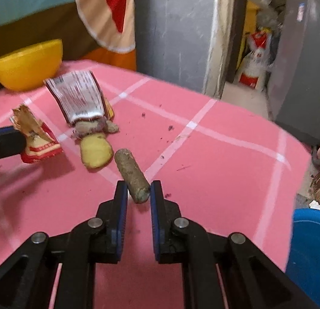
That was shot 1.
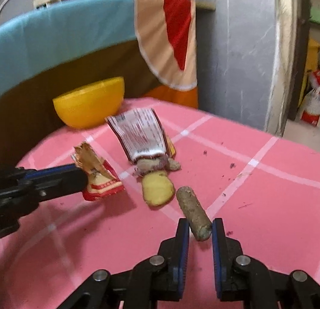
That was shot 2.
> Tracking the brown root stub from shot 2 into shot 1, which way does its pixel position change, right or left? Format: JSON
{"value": "left"}
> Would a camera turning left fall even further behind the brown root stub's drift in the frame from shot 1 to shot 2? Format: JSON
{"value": "yes"}
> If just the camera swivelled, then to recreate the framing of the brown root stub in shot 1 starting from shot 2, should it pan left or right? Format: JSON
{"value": "right"}
